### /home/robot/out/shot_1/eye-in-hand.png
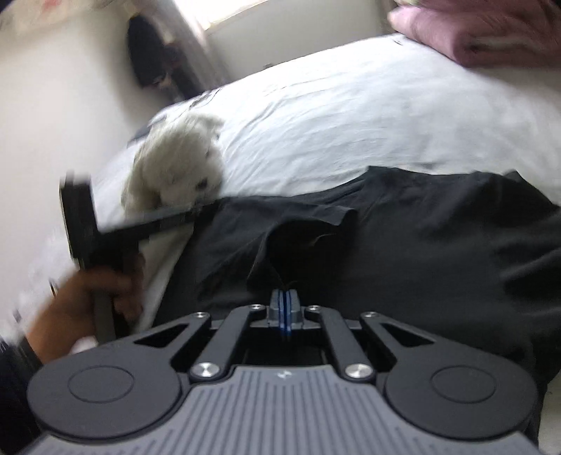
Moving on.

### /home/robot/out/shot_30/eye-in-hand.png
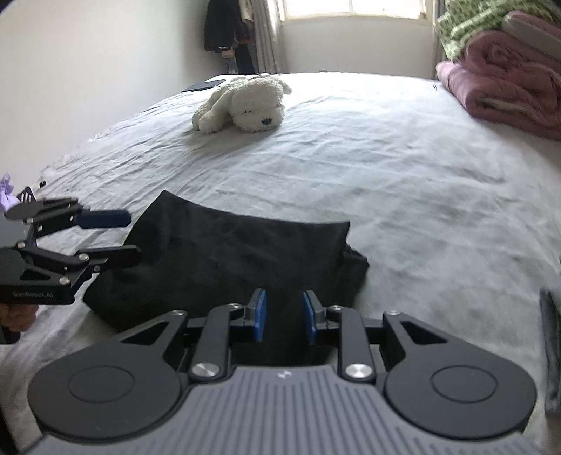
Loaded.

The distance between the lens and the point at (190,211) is 28 centimeters.
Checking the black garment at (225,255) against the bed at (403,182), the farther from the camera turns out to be the bed.
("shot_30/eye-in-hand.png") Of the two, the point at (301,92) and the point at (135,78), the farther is the point at (135,78).
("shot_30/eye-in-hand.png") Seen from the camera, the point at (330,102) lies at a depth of 68 centimeters.
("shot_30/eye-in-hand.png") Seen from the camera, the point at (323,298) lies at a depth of 17 centimeters.
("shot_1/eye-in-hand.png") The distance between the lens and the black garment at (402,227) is 20 centimeters.
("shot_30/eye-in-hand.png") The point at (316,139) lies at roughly 46 centimeters from the camera.
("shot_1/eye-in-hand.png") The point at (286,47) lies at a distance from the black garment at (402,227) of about 222 centimeters.
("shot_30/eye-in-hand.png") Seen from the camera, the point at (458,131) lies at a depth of 46 centimeters.
